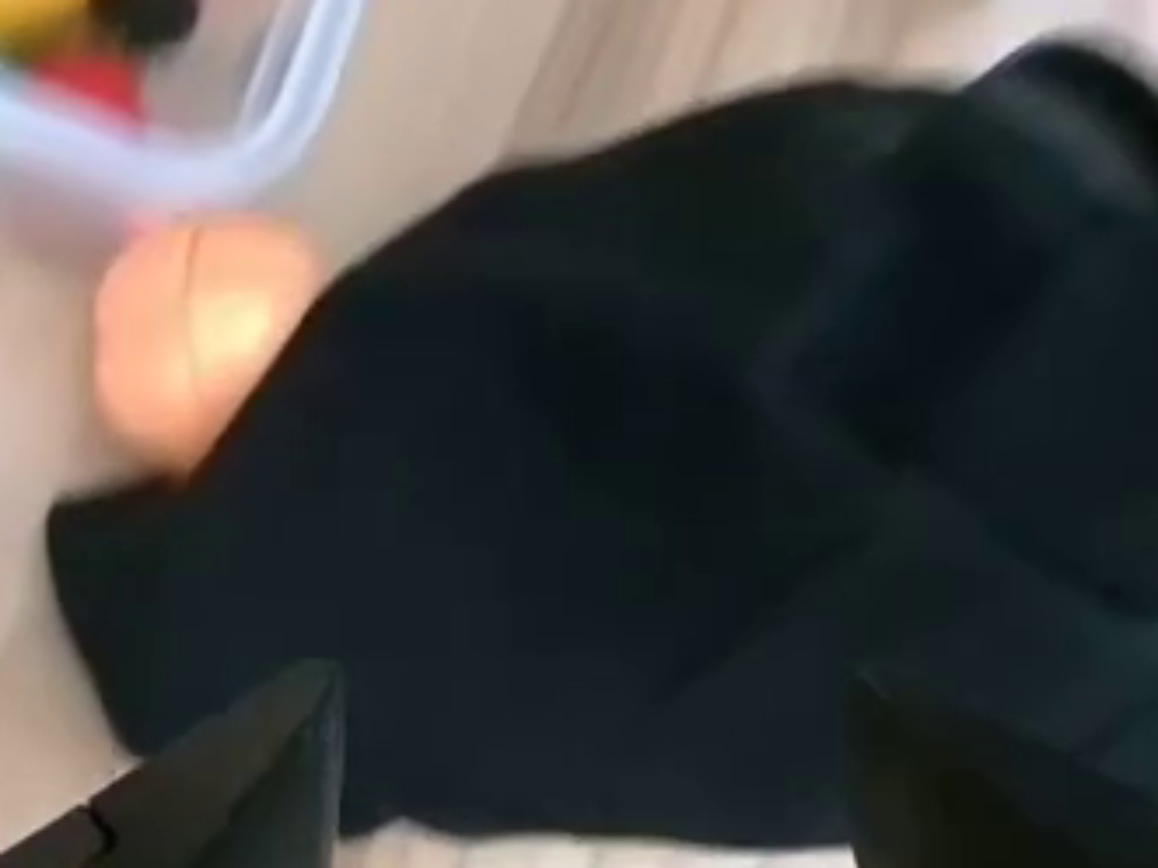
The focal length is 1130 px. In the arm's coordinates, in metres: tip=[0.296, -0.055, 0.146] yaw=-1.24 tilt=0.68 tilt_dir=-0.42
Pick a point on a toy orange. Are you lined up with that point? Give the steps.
Toy orange: at (215, 278)
Where the gripper would land, going straight down: (201, 671)
Offset right in the picture: about -0.011 m
Offset up in the picture: about 0.076 m
Picture right, in the arm's axes = (cos(yaw), sin(yaw)) = (cos(-1.24), sin(-1.24)) = (0.325, -0.946)
Picture up, in the arm's axes = (-sin(yaw), cos(yaw)) = (0.946, 0.325)
Move = offset right * picture right + offset up * picture up = -0.011 * (0.325, -0.946) + 0.076 * (0.946, 0.325) = (0.068, 0.035) m
Target = tip + move = (0.296, -0.055) + (0.068, 0.035) = (0.364, -0.020) m
Length of the move = sqrt(0.068^2 + 0.035^2) = 0.076 m
Lined up (within 0.02 m)? 0.076 >= 0.02, so no
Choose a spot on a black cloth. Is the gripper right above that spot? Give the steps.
Black cloth: at (781, 400)
Where the gripper would land, going straight down: (201, 671)
Offset right in the picture: about 0.080 m
Offset up in the picture: about 0.051 m
Picture right, in the arm's axes = (cos(yaw), sin(yaw)) = (cos(-1.24), sin(-1.24)) = (0.325, -0.946)
Picture up, in the arm's axes = (-sin(yaw), cos(yaw)) = (0.946, 0.325)
Move = offset right * picture right + offset up * picture up = 0.080 * (0.325, -0.946) + 0.051 * (0.946, 0.325) = (0.074, -0.059) m
Target = tip + move = (0.296, -0.055) + (0.074, -0.059) = (0.370, -0.114) m
Length of the move = sqrt(0.074^2 + (-0.059)^2) = 0.095 m
Lined up (within 0.02 m)? 0.095 >= 0.02, so no
